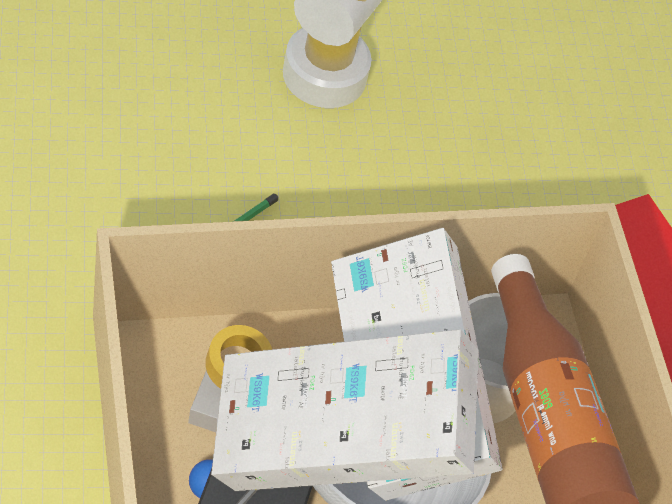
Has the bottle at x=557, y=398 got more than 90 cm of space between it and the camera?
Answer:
Yes
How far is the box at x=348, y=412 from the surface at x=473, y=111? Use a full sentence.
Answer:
The vector from the box at x=348, y=412 to the surface at x=473, y=111 has a length of 46.1 cm.
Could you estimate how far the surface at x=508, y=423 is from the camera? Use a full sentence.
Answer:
The z-distance from the camera to the surface at x=508, y=423 is 126.0 cm.
